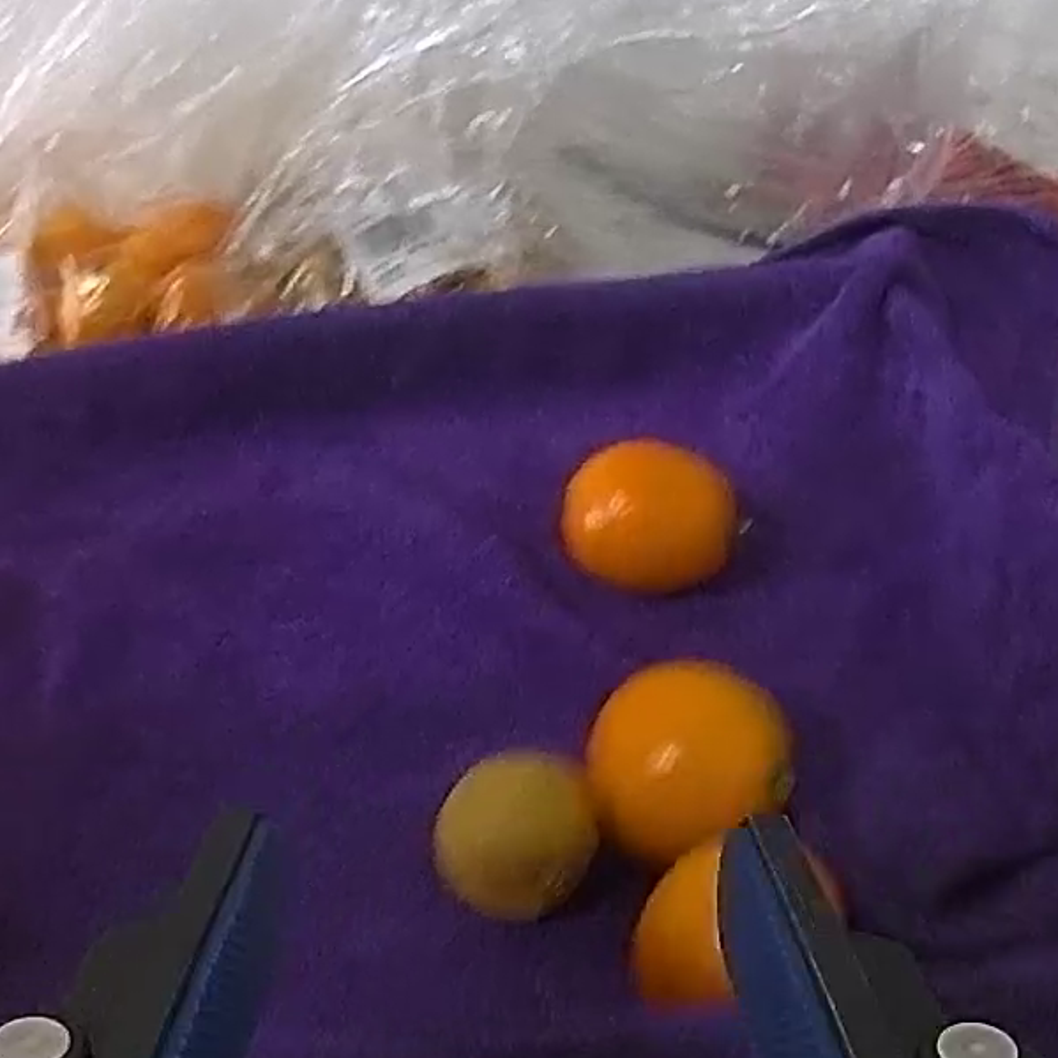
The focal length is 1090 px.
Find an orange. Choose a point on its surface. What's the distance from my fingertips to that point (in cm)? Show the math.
Where the fingertips would meet: pixel (505, 861), depth ~ 12.9 cm
Orange: pixel (687, 749), depth ~ 17.2 cm
Ahead = object depth - fingertip depth = 17.2 - 12.9 = 4.3 cm
Right of the fingertips ~ 3.0 cm
Down from the fingertips ~ -0.6 cm
Total distance = sqrt(ahead**2 + right**2 + down**2) = sqrt(4.3**2 + 3.0**2 + (-0.6)**2) = 5.3 cm
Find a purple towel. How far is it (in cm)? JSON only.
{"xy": [265, 566], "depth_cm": 26.0}
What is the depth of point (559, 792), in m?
0.173
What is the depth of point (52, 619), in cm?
25.3
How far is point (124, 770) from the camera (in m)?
0.215
